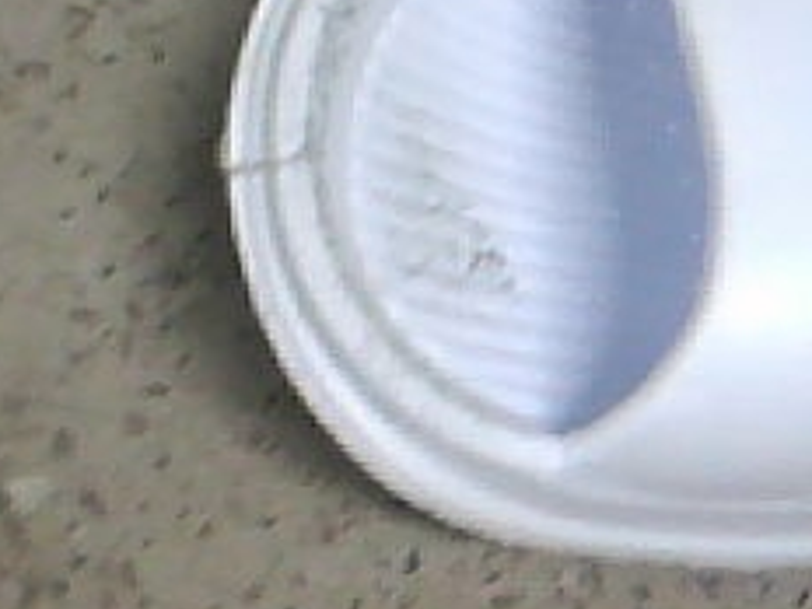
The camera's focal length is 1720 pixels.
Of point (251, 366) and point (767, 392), point (767, 392) is higher.
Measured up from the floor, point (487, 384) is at 2.6 cm.
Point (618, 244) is 2.6 cm above the floor.
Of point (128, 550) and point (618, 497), point (618, 497) is higher.
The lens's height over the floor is 18.9 cm.
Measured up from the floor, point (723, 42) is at 4.3 cm.
